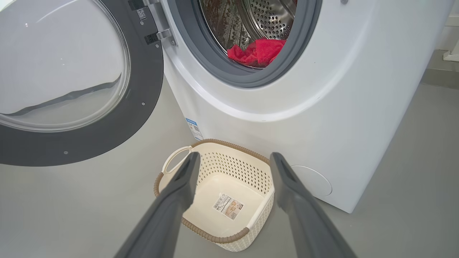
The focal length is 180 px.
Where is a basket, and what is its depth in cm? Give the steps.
Pixel: (225, 216)
Edges: (194, 231), (238, 146)
Apparent size = sqrt((238 - 194)^2 + (231 - 146)^2) = 96 px
True size ≈ 22.1 cm
Depth = focal length * true size / apparent size = 180 * 22.1 / 96 = 41.4 cm
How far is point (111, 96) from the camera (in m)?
0.416
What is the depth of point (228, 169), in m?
0.542
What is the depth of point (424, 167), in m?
0.431
